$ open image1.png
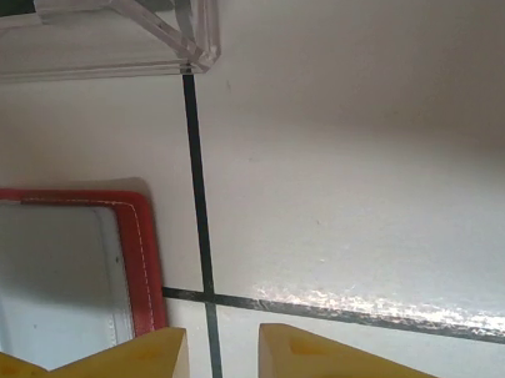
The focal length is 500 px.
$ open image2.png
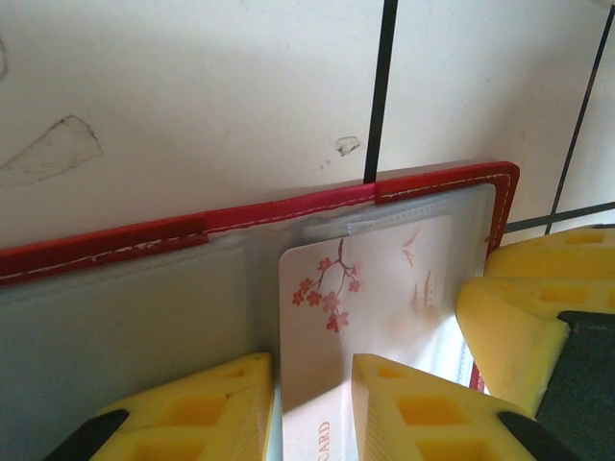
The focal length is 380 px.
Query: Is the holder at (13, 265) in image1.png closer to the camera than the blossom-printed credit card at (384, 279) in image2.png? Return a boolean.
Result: False
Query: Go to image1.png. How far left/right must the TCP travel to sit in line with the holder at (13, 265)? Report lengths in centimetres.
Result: left 8.0
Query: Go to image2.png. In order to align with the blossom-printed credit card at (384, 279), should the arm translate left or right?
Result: right
